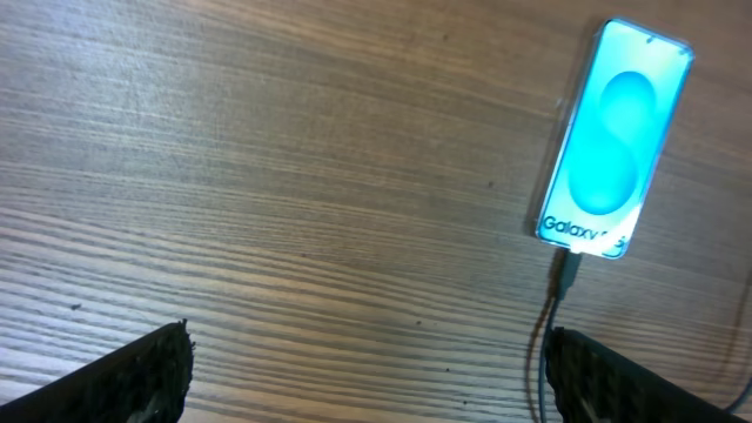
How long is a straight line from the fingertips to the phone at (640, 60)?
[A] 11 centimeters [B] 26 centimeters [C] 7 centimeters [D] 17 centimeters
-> B
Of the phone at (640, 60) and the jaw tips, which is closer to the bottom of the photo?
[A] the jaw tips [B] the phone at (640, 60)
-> A
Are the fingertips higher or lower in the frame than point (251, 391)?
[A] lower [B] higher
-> B
